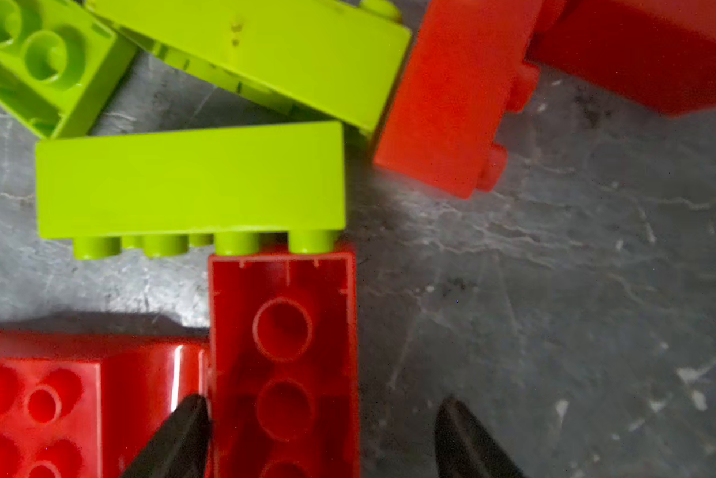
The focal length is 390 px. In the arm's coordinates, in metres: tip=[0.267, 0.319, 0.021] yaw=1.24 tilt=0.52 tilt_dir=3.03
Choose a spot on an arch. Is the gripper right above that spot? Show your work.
Arch: at (22, 414)
Going straight down, the gripper lands at: (323, 413)
Gap right in the image ≈ -0.073 m
Gap up in the image ≈ -0.001 m
Image right, in the arm's axes = (cos(yaw), sin(yaw)) = (cos(1.24), sin(1.24)) = (0.325, 0.946)
Image up, in the arm's axes = (-sin(yaw), cos(yaw)) = (-0.946, 0.325)
Move = gap right * image right + gap up * image up = -0.073 * (0.325, 0.946) + (-0.001) * (-0.946, 0.325) = (-0.023, -0.069) m
Goal = tip + move = (0.267, 0.319) + (-0.023, -0.069) = (0.244, 0.250) m
Distance to move = sqrt((-0.023)^2 + (-0.069)^2) = 0.073 m
Lined up (within 0.02 m)? 0.073 >= 0.02, so no
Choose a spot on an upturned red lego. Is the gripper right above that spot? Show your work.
Upturned red lego: at (282, 324)
Going straight down, the gripper lands at: (323, 413)
Gap right in the image ≈ -0.008 m
Gap up in the image ≈ 0.021 m
Image right, in the arm's axes = (cos(yaw), sin(yaw)) = (cos(1.24), sin(1.24)) = (0.325, 0.946)
Image up, in the arm's axes = (-sin(yaw), cos(yaw)) = (-0.946, 0.325)
Move = gap right * image right + gap up * image up = -0.008 * (0.325, 0.946) + 0.021 * (-0.946, 0.325) = (-0.022, -0.001) m
Goal = tip + move = (0.267, 0.319) + (-0.022, -0.001) = (0.245, 0.318) m
Distance to move = sqrt((-0.022)^2 + (-0.001)^2) = 0.022 m
Lined up (within 0.02 m)? 0.022 >= 0.02, so no
